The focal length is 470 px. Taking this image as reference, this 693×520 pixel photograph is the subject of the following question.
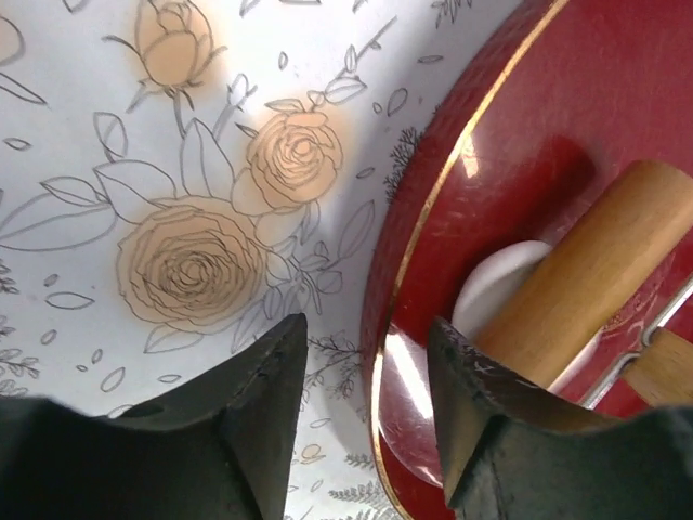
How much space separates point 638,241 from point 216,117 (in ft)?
0.429

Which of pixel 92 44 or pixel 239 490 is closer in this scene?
pixel 239 490

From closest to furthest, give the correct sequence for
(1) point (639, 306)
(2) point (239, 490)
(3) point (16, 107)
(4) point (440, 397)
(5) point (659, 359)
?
(2) point (239, 490)
(3) point (16, 107)
(4) point (440, 397)
(5) point (659, 359)
(1) point (639, 306)

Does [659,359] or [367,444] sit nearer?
[659,359]

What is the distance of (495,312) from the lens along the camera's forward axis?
6.45 inches

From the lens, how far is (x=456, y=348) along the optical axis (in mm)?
108

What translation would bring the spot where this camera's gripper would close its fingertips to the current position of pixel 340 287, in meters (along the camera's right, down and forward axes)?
(-0.007, -0.011, 0.004)

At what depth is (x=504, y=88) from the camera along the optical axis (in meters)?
0.141

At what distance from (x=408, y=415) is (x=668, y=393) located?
94 mm

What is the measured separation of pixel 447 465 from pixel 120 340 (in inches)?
3.62

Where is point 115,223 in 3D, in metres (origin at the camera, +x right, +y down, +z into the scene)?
(-0.056, -0.009, 0.116)

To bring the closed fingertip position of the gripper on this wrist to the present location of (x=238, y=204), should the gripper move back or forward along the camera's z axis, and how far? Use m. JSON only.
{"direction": "back", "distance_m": 0.022}

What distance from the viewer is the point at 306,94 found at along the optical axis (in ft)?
0.400

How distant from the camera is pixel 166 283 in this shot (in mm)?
128

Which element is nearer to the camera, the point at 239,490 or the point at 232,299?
the point at 239,490

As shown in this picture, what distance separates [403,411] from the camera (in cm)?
18.7

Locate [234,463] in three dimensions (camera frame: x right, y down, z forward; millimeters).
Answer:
(-18, 32, 75)

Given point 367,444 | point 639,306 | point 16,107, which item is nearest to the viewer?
point 16,107

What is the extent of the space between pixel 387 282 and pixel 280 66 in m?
0.063

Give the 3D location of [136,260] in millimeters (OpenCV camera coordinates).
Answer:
(-54, 0, 122)

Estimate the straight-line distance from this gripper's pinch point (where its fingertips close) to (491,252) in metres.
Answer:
0.056

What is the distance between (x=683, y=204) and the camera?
0.142 m

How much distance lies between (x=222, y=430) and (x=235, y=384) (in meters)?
0.020

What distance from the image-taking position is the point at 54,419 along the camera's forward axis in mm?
39

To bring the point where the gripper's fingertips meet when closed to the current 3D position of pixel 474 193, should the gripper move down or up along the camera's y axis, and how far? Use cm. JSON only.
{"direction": "up", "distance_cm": 4.3}

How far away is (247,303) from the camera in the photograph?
14.1cm
